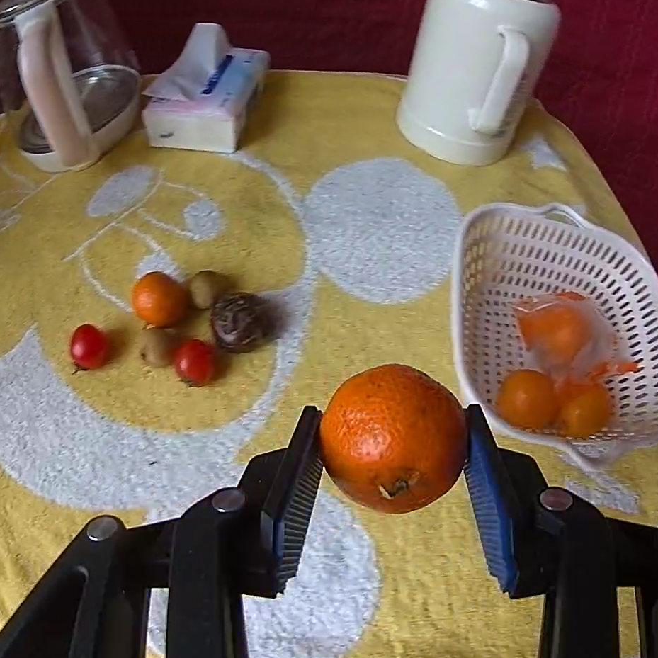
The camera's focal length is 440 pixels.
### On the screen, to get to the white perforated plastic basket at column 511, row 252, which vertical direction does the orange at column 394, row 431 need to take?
up

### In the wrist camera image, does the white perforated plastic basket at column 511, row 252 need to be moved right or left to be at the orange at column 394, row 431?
left

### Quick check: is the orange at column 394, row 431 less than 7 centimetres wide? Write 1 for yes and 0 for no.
1

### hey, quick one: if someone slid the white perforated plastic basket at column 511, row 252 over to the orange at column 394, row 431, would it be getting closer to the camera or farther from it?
closer

